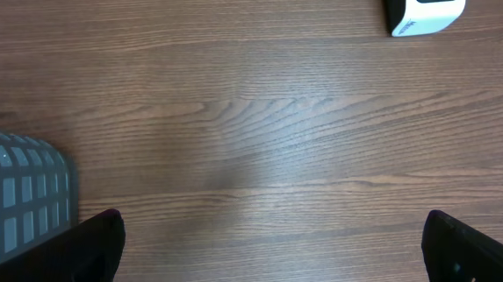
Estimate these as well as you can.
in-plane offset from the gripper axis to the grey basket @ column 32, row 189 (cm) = left by 23.5, down by 10.9
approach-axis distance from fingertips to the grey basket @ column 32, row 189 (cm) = 15.2
